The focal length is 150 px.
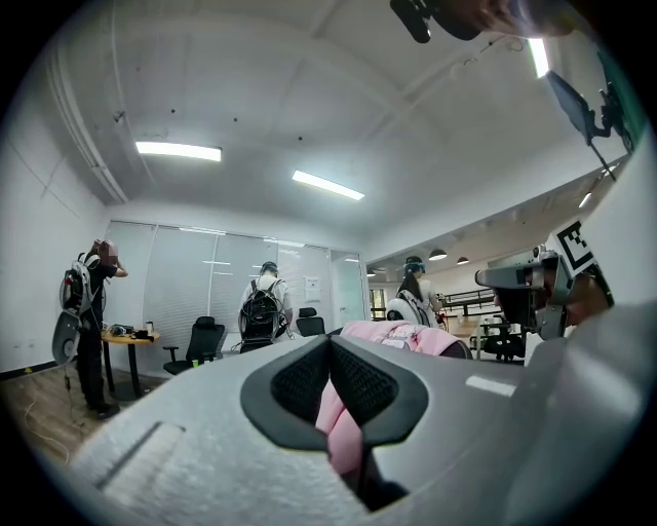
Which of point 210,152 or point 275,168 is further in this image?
point 275,168

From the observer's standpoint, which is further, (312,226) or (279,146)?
(312,226)

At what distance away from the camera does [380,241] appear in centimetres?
362.1

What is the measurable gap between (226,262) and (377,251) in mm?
3216

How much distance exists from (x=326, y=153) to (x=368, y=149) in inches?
30.43

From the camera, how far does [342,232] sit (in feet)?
12.502

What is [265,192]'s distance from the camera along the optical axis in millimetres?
2992

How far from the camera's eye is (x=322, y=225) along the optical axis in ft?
11.671

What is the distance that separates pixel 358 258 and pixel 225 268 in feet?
9.777

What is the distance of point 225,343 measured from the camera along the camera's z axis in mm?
1478

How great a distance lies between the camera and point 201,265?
2.091m

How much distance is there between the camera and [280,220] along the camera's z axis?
3.046 meters

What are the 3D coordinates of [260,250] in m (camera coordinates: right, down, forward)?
(-1.226, -0.193, 2.670)

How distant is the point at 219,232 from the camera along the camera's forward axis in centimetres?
235.2

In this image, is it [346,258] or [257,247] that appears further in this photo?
[346,258]

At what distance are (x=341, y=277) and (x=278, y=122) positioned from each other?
126.43 inches

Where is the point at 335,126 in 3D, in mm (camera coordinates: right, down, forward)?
(120, -2174, 2043)
